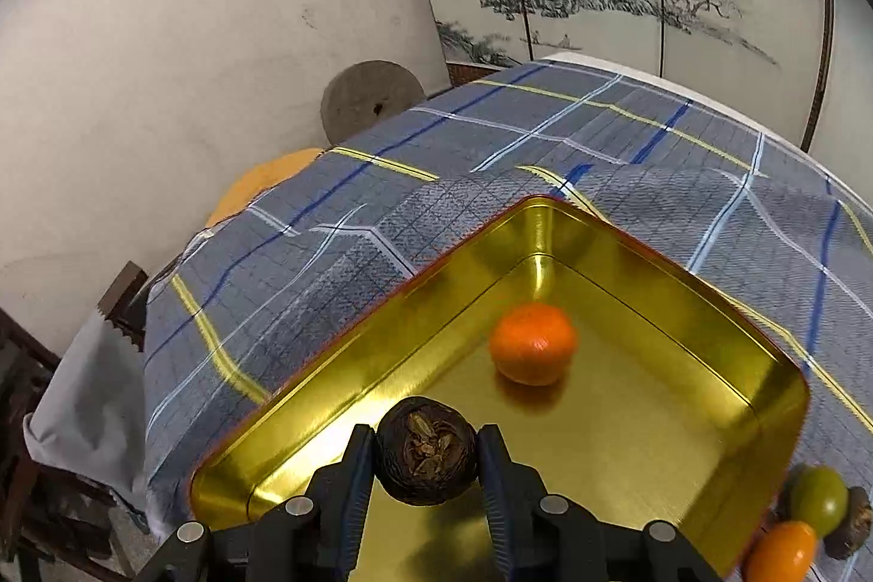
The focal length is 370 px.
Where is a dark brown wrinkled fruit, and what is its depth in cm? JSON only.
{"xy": [426, 449], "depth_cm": 10.4}
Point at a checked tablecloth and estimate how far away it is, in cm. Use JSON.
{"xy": [548, 131], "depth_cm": 29.4}
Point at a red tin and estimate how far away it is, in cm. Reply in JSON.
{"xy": [728, 323], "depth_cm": 12.5}
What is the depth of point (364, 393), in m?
0.190
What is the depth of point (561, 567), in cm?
5.4
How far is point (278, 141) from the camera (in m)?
1.258
